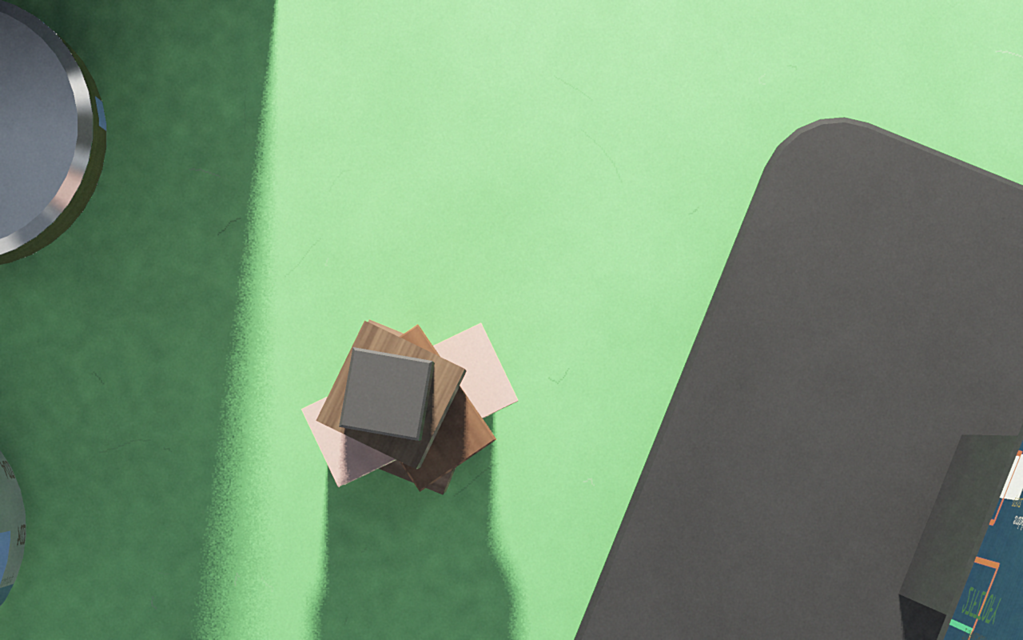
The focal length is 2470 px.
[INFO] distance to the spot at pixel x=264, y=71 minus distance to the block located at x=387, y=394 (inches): 5.9
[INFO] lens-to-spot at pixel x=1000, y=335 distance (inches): 31.3
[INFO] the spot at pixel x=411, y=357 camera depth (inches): 26.8
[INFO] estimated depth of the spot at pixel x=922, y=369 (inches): 31.3
